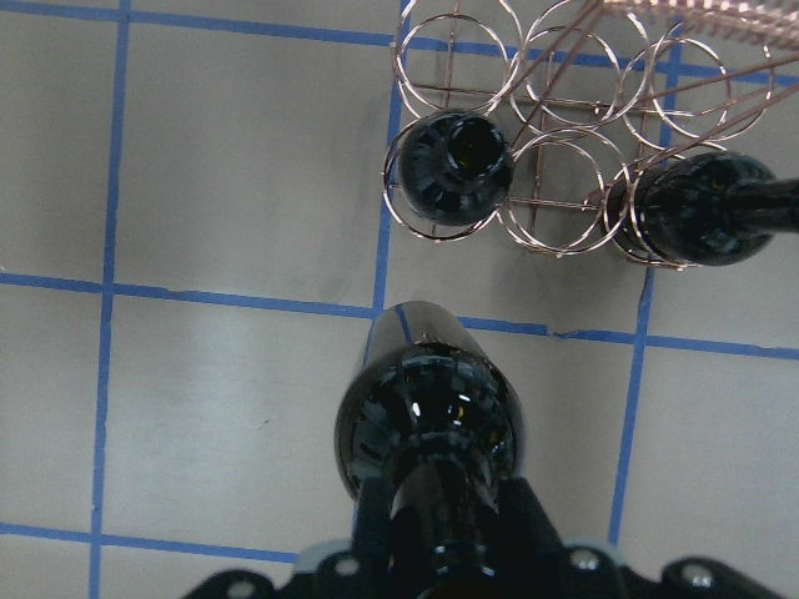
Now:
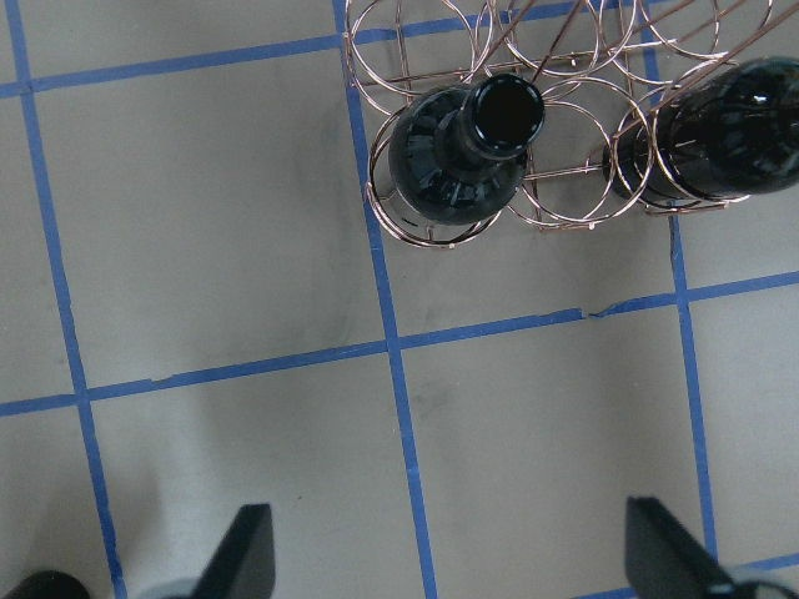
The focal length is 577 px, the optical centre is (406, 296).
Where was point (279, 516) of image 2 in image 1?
[245, 432]
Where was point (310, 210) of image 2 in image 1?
[336, 181]
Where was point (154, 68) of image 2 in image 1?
[235, 26]
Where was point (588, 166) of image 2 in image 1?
[586, 205]
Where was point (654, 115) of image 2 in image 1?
[637, 175]
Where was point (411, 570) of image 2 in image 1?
[343, 509]
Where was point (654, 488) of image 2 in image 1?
[571, 498]
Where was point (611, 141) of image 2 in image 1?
[604, 188]
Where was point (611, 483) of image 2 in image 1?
[534, 483]
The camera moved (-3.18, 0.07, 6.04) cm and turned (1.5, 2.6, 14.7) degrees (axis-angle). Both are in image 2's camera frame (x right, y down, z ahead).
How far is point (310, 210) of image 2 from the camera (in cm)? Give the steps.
In image 1: (336, 181)
Lens distortion: small
Without the rotation = (336, 181) rotated by (-1.5, -2.6, -14.7) degrees = (285, 221)
Parallax in x = 285 - 310 = -25 px
Pixels from centre = 285 - 406 = -121 px
Depth = (focal length · move right - pixels from centre · move ahead) / parallax = (577 · (-3.18) - (-121) · 6.04) / (-25) = (-1834.86 - (-730.84)) / (-25) = -1104.02 / (-25) = 44.2 cm
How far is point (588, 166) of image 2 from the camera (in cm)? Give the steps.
In image 1: (586, 205)
Lens distortion: small
Without the rotation = (586, 205) rotated by (-1.5, -2.6, -14.7) degrees = (531, 183)
Parallax in x = 531 - 588 = -57 px
Pixels from centre = 531 - 406 = 125 px
Depth = (focal length · move right - pixels from centre · move ahead) / parallax = (577 · (-3.18) - 125 · 6.04) / (-57) = (-1834.86 - 755) / (-57) = -2589.86 / (-57) = 45.4 cm
